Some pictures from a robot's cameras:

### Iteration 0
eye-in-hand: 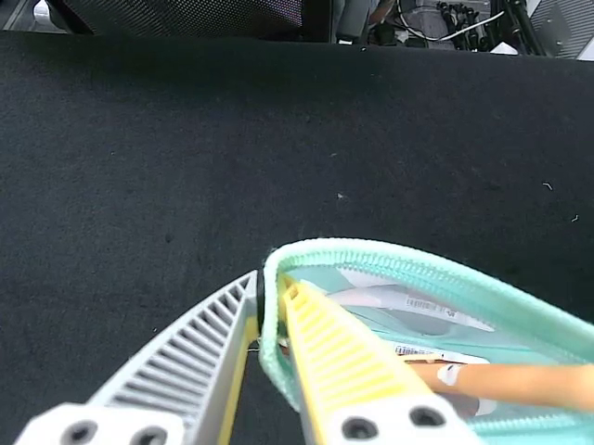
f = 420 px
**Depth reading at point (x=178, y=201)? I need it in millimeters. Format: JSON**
{"answer_mm": 298}

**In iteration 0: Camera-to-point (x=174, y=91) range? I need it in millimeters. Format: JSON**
{"answer_mm": 324}


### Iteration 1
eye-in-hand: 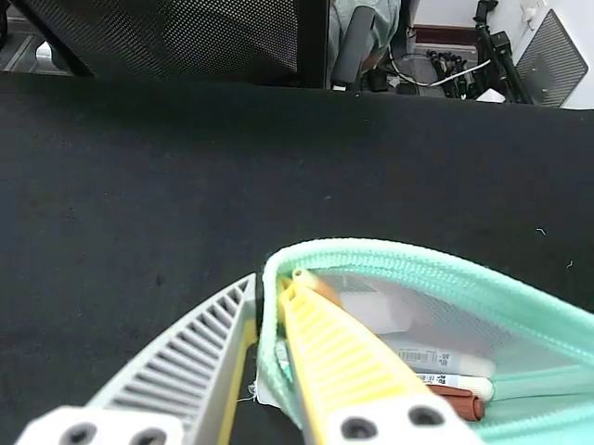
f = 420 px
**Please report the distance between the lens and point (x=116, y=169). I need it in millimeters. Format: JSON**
{"answer_mm": 316}

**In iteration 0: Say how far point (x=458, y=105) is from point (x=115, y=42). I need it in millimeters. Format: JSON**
{"answer_mm": 272}

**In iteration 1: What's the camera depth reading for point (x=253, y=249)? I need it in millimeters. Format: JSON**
{"answer_mm": 295}

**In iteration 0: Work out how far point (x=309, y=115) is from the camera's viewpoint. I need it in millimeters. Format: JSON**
{"answer_mm": 319}

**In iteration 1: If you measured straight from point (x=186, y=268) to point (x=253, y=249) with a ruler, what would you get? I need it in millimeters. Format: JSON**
{"answer_mm": 48}

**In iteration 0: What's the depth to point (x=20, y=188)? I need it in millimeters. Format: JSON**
{"answer_mm": 300}

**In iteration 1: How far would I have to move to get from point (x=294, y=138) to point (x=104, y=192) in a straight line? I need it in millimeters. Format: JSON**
{"answer_mm": 147}

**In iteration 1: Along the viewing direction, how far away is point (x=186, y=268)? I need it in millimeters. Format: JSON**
{"answer_mm": 289}

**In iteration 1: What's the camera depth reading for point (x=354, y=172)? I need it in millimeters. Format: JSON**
{"answer_mm": 319}

